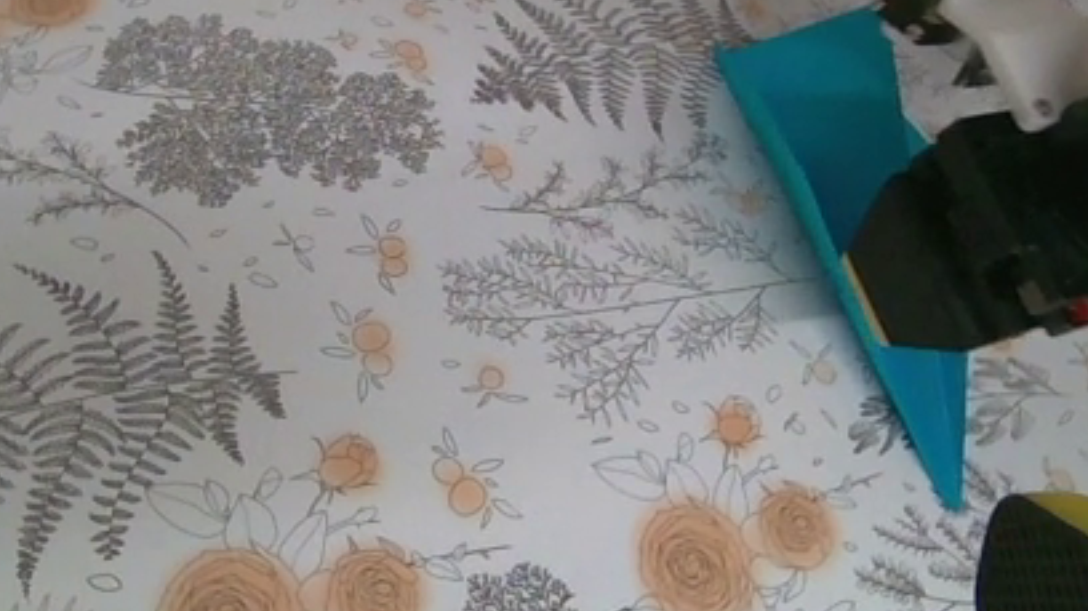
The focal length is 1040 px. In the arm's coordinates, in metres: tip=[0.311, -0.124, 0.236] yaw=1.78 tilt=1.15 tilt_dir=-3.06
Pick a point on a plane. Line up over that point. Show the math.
Plane: pixel (830, 153)
Spot straight below the gripper: below the image
Offset right in the image ≈ 0.210 m
Offset up in the image ≈ 0.242 m
Image right, in the arm's axes = (cos(yaw), sin(yaw)) = (cos(1.78), sin(1.78)) = (-0.208, 0.978)
Image up, in the arm's axes = (-sin(yaw), cos(yaw)) = (-0.978, -0.208)
Move = offset right * image right + offset up * image up = 0.210 * (-0.208, 0.978) + 0.242 * (-0.978, -0.208) = (-0.280, 0.155) m
Target = tip + move = (0.311, -0.124) + (-0.280, 0.155) = (0.031, 0.031) m
Distance to move = sqrt((-0.280)^2 + 0.155^2) = 0.320 m
Lined up already (within 0.02 m)? 0.320 >= 0.02, so no
